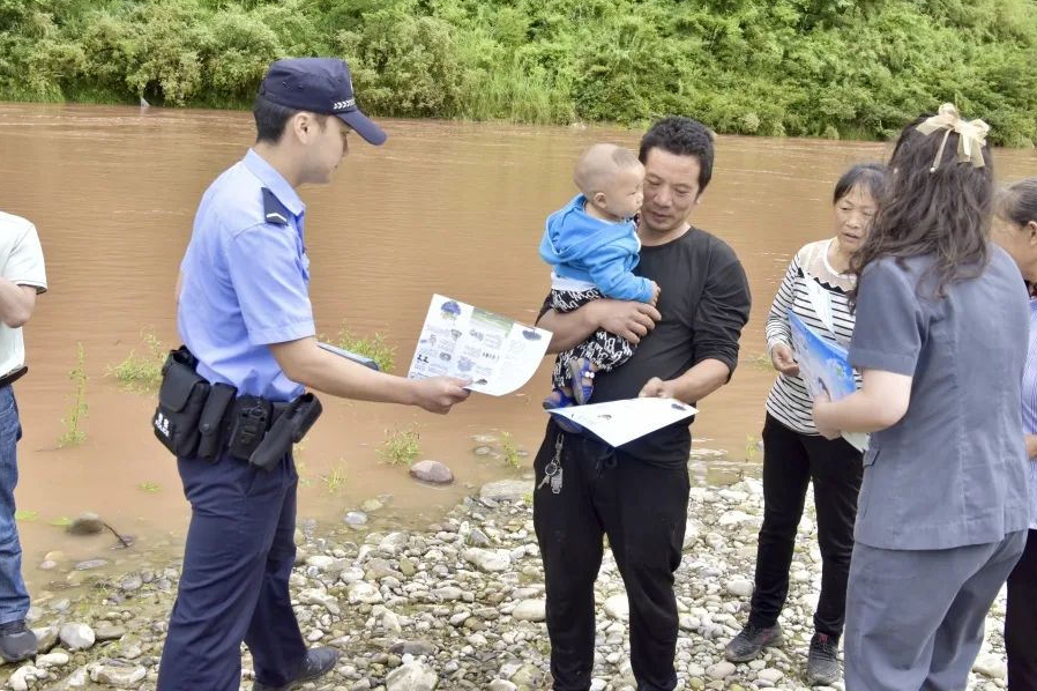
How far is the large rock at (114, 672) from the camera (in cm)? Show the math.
Edge pixels: (88, 669), (145, 678)
Actual size ≈ 18.9 cm
Size in pixels = √((145 - 88)² + (678 - 669)²) = 58 px
Focal length ≈ 1040 px
Depth = focal length · actual size / size in pixels = 1040 · 18.9 / 58 = 338.9 cm
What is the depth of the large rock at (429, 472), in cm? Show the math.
Edge pixels: (409, 469), (454, 477)
Actual size ≈ 24.1 cm
Size in pixels = √((454 - 409)² + (477 - 469)²) = 46 px
Depth = focal length · actual size / size in pixels = 1040 · 24.1 / 46 = 544.9 cm
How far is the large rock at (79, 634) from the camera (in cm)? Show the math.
Edge pixels: (58, 636), (95, 636)
Actual size ≈ 12.7 cm
Size in pixels = 95 - 58 = 37 px
Depth = focal length · actual size / size in pixels = 1040 · 12.7 / 37 = 357.0 cm
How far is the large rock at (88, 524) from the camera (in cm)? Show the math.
Edge pixels: (67, 527), (105, 523)
Actual size ≈ 16.8 cm
Size in pixels = √((105 - 67)² + (527 - 523)²) = 38 px
Depth = focal length · actual size / size in pixels = 1040 · 16.8 / 38 = 459.8 cm
